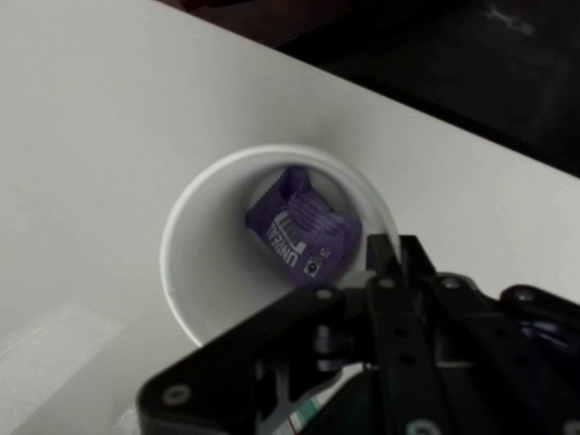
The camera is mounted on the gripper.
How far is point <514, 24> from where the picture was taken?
107.7 centimetres

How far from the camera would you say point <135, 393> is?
31.0 centimetres

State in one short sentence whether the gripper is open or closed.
It's hard to tell from this view whether the gripper is open or closed.

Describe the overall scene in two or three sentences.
A white cup stands on a pale tabletop with a small purple wrapped item inside it. Black mechanical gripper parts reach in from the lower right, over the cup's rim. Beyond the table's edge, the background is dark.

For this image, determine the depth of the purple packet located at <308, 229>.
23.1 centimetres

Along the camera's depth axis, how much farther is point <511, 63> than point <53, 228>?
79.2 centimetres

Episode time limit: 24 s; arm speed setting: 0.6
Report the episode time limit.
24 s

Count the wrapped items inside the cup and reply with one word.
One

